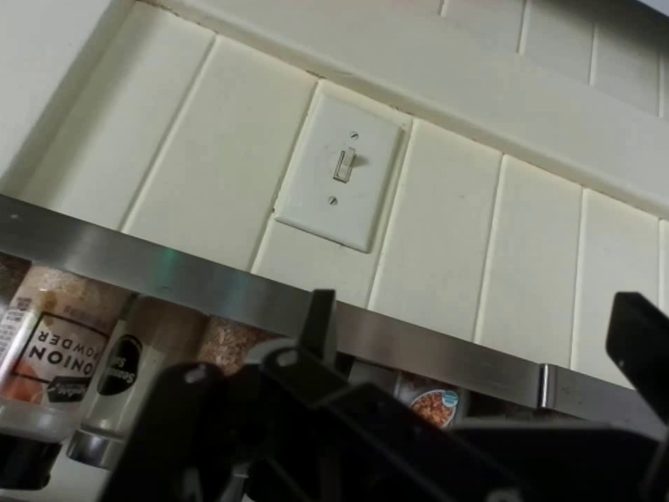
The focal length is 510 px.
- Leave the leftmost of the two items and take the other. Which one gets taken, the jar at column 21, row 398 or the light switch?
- the light switch
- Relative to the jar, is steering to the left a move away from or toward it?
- toward
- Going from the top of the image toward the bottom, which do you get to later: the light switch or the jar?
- the jar
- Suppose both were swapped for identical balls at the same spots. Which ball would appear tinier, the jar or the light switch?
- the light switch
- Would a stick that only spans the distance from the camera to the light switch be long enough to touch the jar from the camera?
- yes
